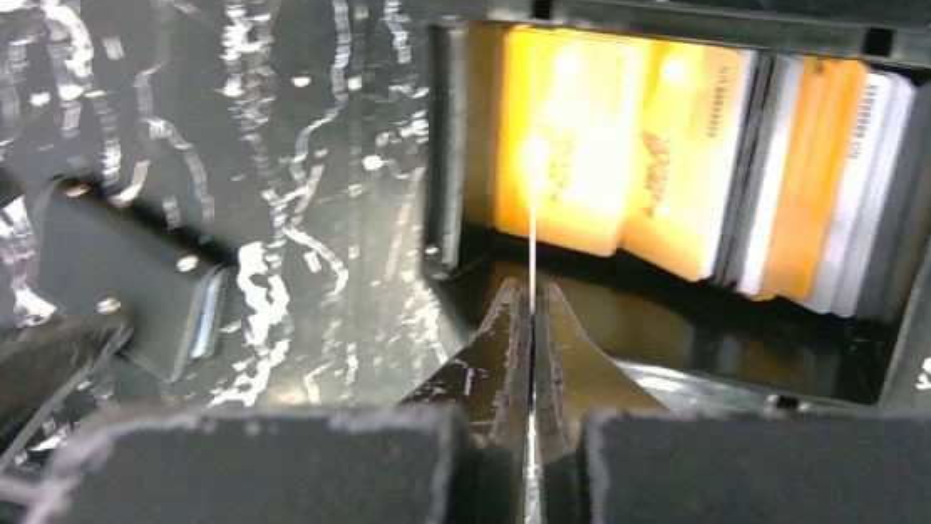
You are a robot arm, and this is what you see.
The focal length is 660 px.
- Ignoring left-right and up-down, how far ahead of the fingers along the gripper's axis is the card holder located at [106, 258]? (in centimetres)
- 12.6 cm.
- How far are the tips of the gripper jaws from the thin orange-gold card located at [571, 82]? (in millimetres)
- It measures 129 mm.
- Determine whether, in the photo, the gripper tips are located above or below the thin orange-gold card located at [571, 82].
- The gripper tips appear below the thin orange-gold card located at [571, 82] in the photo.
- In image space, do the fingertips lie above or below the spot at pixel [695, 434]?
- In the shot, the fingertips are above the spot at pixel [695, 434].
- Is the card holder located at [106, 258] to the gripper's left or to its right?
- left
